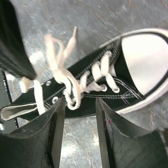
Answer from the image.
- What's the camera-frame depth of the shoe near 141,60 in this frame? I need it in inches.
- roughly 6 inches
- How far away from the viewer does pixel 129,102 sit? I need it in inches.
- roughly 7 inches
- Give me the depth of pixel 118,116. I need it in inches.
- roughly 4 inches
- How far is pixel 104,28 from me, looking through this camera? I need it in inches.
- roughly 9 inches
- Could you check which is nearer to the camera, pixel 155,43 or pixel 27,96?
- pixel 155,43
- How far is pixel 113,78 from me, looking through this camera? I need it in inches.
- roughly 7 inches
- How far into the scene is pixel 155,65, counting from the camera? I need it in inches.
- roughly 6 inches
